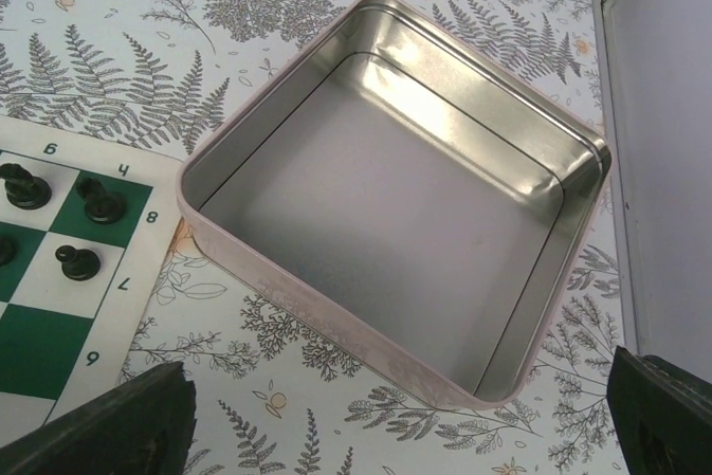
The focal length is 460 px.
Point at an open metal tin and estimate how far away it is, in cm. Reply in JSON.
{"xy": [577, 147], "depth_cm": 29.3}
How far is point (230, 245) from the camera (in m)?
0.204
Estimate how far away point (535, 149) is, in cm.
31.2
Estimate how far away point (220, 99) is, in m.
0.280
